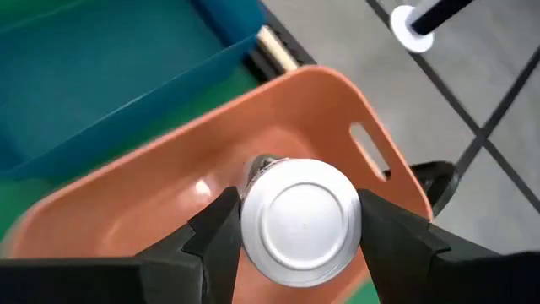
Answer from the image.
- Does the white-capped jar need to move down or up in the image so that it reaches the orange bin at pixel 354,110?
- up
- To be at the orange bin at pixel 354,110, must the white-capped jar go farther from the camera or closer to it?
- farther
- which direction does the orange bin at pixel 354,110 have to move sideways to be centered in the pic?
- left
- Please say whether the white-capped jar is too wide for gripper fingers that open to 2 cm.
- yes
